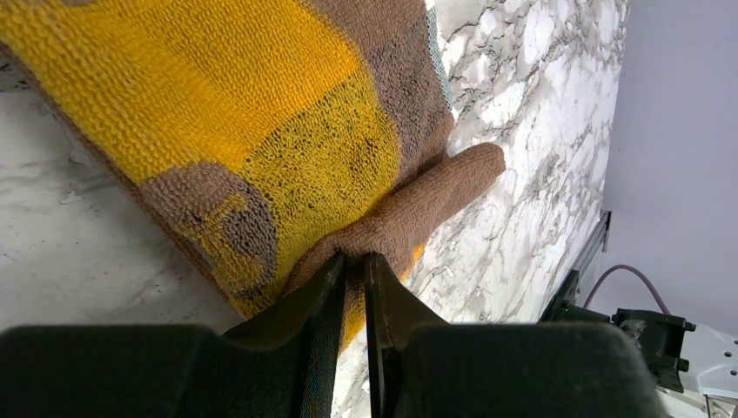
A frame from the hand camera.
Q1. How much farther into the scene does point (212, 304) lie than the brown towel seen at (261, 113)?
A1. 0.021 meters farther.

